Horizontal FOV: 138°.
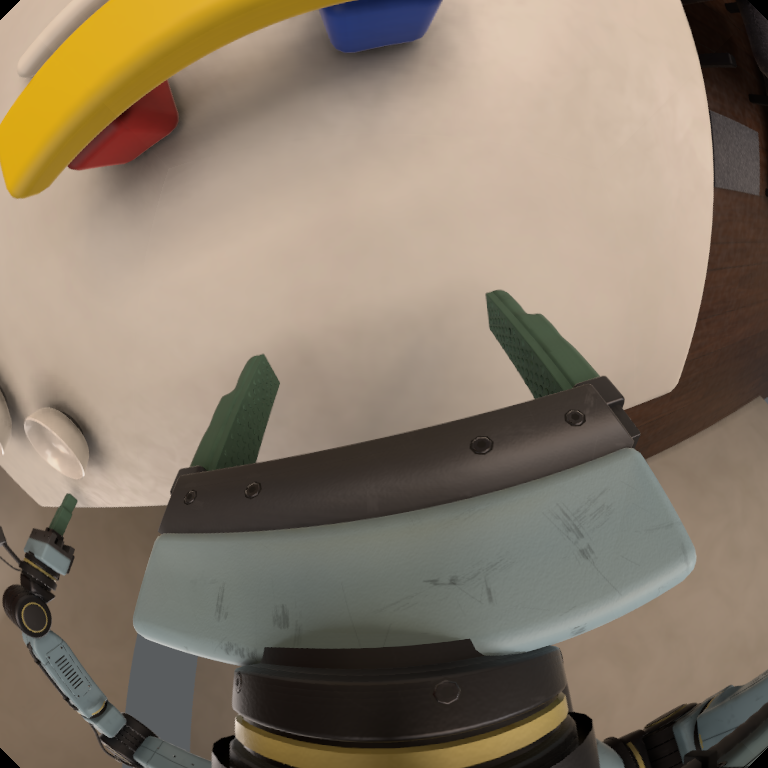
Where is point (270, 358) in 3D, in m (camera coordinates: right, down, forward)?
(-0.080, -0.018, 0.215)

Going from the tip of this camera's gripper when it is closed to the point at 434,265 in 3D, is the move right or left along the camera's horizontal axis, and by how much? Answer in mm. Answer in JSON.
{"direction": "right", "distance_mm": 35}

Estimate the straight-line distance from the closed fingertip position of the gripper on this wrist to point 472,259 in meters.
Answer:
0.09

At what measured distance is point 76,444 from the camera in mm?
222

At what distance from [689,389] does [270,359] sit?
231.4 centimetres

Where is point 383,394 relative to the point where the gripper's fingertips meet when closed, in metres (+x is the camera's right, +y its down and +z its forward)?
(0.004, 0.029, 0.089)

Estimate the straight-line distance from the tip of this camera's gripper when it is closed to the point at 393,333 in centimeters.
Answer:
6.0

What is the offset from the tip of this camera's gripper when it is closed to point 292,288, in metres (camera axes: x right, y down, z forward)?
(-0.052, -0.037, 0.034)

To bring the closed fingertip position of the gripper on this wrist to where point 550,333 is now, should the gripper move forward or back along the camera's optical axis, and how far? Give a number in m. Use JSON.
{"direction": "back", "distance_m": 0.050}

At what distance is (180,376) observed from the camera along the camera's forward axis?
0.22 meters

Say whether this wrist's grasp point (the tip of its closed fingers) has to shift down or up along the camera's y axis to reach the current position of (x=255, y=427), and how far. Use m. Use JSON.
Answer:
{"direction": "down", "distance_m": 0.040}

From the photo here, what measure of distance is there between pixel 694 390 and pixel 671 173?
219.4 centimetres

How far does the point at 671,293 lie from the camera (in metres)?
0.19

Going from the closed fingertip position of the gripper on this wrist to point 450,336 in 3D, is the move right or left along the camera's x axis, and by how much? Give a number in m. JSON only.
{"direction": "right", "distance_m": 0.049}

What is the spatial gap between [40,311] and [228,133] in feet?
0.80

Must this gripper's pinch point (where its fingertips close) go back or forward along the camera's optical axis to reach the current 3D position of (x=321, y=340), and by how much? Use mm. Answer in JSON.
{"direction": "forward", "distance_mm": 58}

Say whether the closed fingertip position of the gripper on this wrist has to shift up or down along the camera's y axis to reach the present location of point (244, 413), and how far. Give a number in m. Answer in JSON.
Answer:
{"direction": "down", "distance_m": 0.034}

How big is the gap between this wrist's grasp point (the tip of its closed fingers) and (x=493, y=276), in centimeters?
9.4

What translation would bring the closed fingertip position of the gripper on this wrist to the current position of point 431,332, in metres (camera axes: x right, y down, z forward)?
(0.036, -0.013, 0.059)

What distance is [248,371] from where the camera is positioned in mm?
139
